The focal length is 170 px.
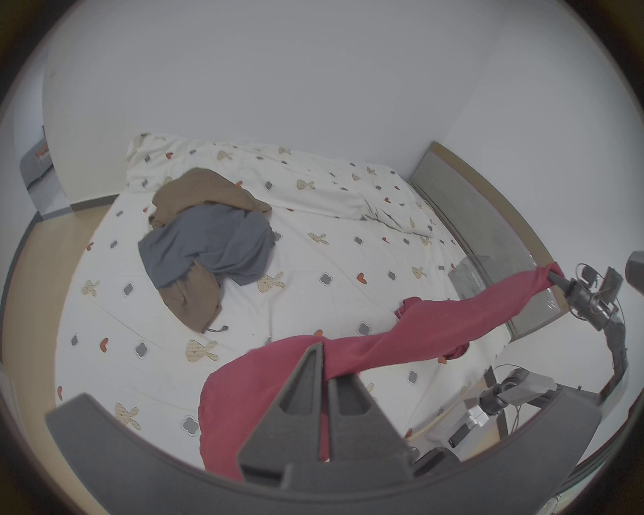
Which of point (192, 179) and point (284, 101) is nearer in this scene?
point (192, 179)

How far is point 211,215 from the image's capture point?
38.7cm

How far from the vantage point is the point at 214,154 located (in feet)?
2.213

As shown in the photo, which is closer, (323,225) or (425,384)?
(425,384)

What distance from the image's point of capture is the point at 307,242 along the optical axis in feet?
2.029

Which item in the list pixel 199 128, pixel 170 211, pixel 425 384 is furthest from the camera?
pixel 199 128

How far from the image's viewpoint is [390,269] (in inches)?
26.03

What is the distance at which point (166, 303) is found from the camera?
1.109ft

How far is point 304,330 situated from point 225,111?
1.109m

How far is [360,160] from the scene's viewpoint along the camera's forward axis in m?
1.140

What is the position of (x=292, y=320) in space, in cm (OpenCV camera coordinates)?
(-7.7, 16.3, 44.0)

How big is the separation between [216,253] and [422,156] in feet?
5.392

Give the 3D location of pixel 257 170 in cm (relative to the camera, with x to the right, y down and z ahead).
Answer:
(-29.6, -40.2, 71.5)

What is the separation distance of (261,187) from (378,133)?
2.946 ft

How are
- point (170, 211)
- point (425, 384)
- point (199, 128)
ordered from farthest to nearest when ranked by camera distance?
1. point (199, 128)
2. point (425, 384)
3. point (170, 211)

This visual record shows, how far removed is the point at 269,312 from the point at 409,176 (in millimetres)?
1584

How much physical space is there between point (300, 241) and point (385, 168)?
3.223ft

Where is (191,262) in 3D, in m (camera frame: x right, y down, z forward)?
(-0.305, 0.010, 0.346)

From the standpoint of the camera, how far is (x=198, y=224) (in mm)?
360

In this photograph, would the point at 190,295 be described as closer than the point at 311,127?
Yes

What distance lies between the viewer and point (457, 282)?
701 millimetres

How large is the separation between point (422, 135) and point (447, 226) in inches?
29.10

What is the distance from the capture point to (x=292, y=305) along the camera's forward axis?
46.5 centimetres
